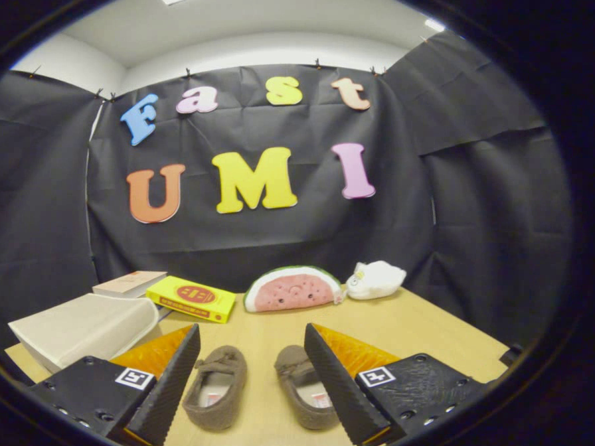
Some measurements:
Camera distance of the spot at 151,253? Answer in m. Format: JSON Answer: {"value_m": 0.825}
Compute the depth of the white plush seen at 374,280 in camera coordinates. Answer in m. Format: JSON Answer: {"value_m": 0.606}
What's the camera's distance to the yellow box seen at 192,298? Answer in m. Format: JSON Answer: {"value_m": 0.530}
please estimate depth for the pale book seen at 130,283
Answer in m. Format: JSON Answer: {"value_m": 0.501}
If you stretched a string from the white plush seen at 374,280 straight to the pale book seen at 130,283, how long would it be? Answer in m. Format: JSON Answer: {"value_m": 0.772}
